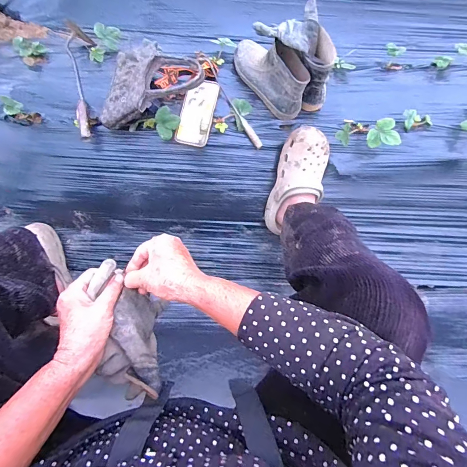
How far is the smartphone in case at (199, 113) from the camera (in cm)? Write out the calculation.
Opposite edges: (205, 80), (189, 145)
True span ~ 16.1 cm
Apparent span = sqrt((205 - 189)**2 + (145 - 80)**2) = 67 px
Focal length ~ 330 px
Depth = focal length * true span / apparent span = 330 * 16.1 / 67 = 79.3 cm
